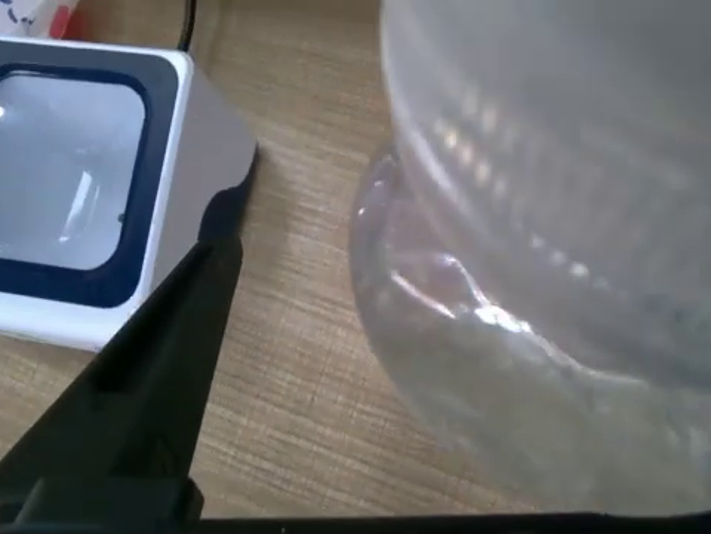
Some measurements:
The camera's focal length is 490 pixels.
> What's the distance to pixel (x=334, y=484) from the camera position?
192 mm.
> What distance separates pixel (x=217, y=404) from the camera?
207 mm.
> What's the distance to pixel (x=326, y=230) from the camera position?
221 mm.
